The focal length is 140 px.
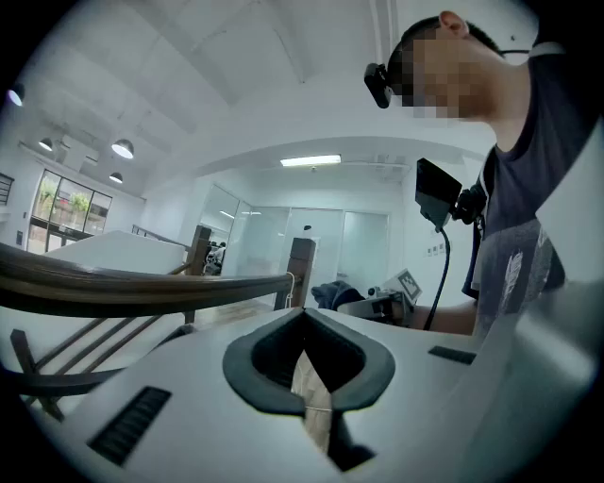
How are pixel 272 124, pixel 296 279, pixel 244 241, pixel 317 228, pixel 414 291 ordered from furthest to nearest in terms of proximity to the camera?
1. pixel 244 241
2. pixel 317 228
3. pixel 272 124
4. pixel 296 279
5. pixel 414 291

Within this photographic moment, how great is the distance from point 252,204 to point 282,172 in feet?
3.811

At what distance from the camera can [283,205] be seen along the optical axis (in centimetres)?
332.0

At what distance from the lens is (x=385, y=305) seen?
217 mm

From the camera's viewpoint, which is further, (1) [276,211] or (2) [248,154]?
(1) [276,211]

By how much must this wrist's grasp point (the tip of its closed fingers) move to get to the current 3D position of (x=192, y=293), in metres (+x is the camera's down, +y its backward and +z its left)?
(0.063, -0.142, 0.244)

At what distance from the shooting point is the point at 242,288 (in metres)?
0.415

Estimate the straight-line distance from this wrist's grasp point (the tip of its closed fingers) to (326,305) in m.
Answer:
0.125

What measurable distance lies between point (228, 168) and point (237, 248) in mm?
2151

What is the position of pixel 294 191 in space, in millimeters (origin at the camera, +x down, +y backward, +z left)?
(-1143, -3270, 184)

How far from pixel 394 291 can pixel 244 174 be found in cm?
375.9

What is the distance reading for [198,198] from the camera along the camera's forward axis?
7.642ft

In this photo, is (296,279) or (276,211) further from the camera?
(276,211)

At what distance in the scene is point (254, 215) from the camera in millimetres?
3576

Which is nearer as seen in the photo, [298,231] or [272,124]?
[272,124]

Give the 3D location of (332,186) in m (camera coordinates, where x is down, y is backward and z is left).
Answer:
(-1.184, -2.981, -0.658)

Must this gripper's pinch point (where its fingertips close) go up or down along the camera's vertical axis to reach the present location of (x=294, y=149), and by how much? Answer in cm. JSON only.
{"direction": "up", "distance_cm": 94.1}

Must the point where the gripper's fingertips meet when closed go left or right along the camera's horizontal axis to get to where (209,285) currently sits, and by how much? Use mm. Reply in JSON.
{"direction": "left", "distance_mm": 233}

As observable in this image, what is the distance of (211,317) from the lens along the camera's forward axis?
1.733m

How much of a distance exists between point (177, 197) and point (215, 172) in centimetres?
115.4

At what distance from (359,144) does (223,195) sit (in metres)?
2.977

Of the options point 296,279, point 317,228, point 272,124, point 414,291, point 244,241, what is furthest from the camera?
point 244,241

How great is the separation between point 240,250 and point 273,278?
324.1 cm

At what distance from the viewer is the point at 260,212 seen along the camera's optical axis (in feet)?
11.558

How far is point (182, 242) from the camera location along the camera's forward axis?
7.035 feet

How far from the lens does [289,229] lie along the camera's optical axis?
124.13 inches

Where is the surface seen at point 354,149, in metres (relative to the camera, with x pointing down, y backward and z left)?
(-0.807, -1.102, -0.459)
